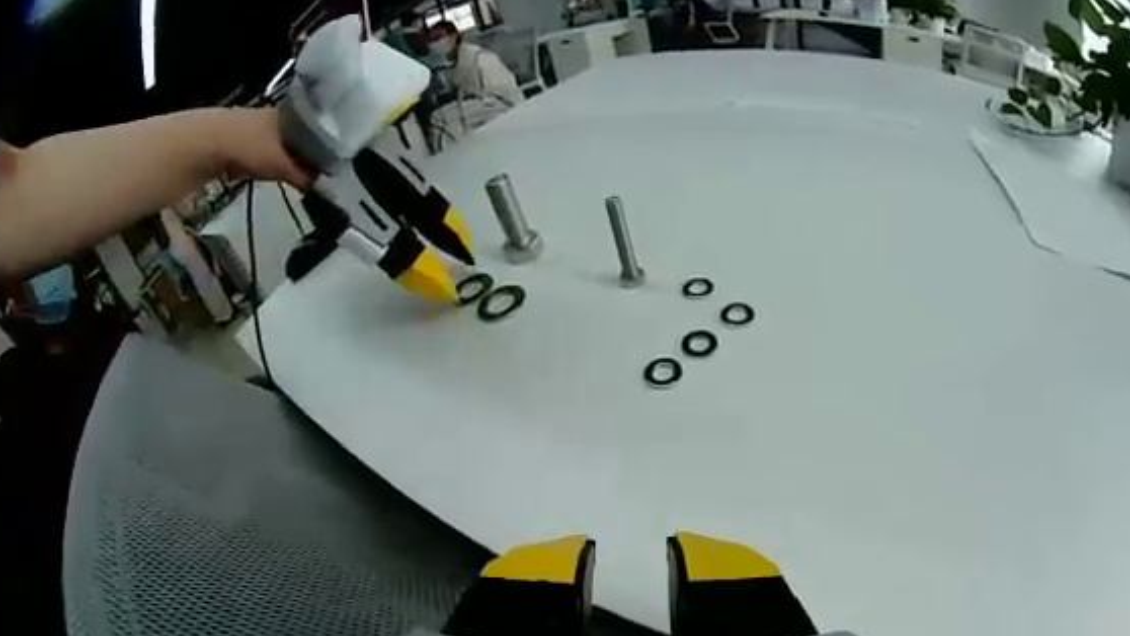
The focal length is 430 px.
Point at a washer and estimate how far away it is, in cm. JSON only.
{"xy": [507, 298], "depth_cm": 29.6}
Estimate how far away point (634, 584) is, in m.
0.149
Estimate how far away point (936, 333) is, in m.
0.190
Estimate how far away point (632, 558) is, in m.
0.157
